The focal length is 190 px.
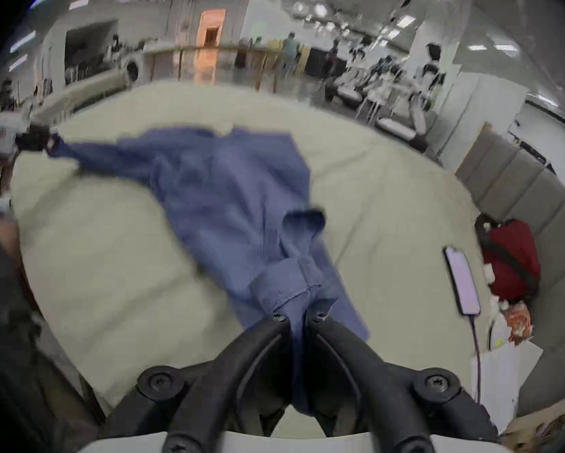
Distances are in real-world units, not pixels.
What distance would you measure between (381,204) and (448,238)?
0.205 meters

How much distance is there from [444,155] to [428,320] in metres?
3.207

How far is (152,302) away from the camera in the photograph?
0.559ft

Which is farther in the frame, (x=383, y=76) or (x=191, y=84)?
(x=383, y=76)

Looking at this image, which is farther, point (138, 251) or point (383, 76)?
point (383, 76)

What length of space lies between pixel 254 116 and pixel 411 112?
2.180 m

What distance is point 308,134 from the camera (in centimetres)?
54.7

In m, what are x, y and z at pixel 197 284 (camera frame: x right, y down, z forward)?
(-0.095, 0.064, 0.197)

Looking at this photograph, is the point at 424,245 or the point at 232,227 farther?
the point at 424,245

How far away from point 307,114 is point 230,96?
0.365 m

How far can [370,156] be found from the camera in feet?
1.764

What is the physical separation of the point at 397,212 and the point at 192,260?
390 millimetres

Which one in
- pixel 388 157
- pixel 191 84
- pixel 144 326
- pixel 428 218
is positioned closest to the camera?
pixel 144 326

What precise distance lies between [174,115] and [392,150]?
813 millimetres

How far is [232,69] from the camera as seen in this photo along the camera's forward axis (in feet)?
16.222

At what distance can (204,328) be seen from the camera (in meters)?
0.169

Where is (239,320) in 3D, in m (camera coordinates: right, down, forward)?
(-0.045, 0.095, 0.181)

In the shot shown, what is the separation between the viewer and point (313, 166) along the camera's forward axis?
1.351 feet

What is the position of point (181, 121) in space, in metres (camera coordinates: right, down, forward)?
(-0.308, -0.306, 0.473)

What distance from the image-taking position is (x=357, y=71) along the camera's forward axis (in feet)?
8.105

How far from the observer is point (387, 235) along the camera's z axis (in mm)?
311

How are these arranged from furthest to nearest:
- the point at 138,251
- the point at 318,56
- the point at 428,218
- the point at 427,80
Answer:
the point at 318,56
the point at 427,80
the point at 428,218
the point at 138,251

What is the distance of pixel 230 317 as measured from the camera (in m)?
0.182
